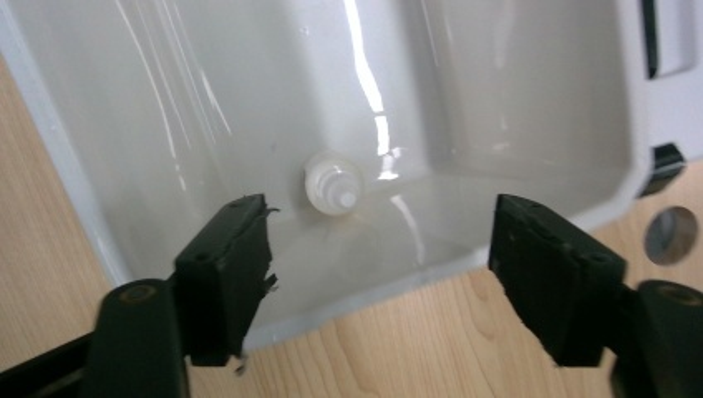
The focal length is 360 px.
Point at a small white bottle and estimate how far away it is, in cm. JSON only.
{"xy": [332, 176], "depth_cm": 23.2}
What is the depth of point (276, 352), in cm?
25.2
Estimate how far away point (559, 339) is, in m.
0.07
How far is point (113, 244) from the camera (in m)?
0.10
